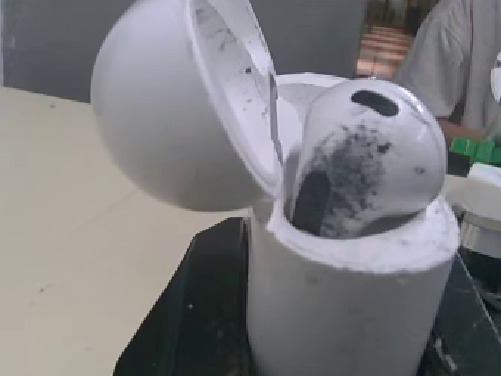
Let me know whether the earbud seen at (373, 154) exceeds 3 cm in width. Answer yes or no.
No.
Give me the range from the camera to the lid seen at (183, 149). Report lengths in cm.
5.9
